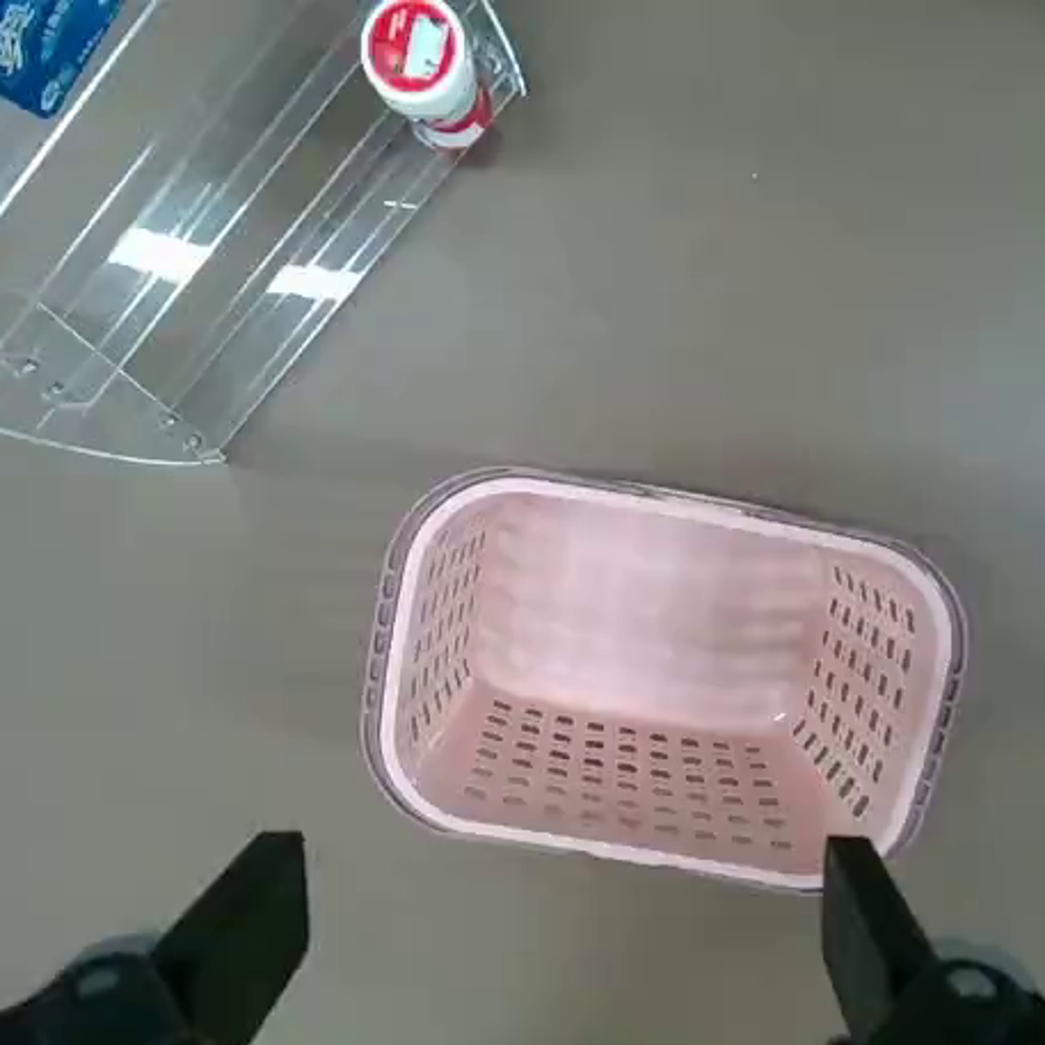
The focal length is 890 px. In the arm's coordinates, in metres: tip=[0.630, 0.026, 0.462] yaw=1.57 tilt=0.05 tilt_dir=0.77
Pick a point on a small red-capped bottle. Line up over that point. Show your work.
Small red-capped bottle: pixel (417, 53)
Where the gripper would land: (590, 526)
Offset right in the image ~ -0.085 m
Offset up in the image ~ 0.257 m
Image right, in the arm's axes = (cos(yaw), sin(yaw)) = (cos(1.57), sin(1.57)) = (0.001, 1.000)
Image up, in the arm's axes = (-sin(yaw), cos(yaw)) = (-1.000, 0.001)
Move = offset right * image right + offset up * image up = -0.085 * (0.001, 1.000) + 0.257 * (-1.000, 0.001) = (-0.257, -0.085) m
New position = tip + move = (0.630, 0.026) + (-0.257, -0.085) = (0.373, -0.059) m
Length of the move = sqrt((-0.257)**2 + (-0.085)**2) = 0.271 m
Lined up before the move (within 0.02 m)? 0.271 >= 0.02, so no
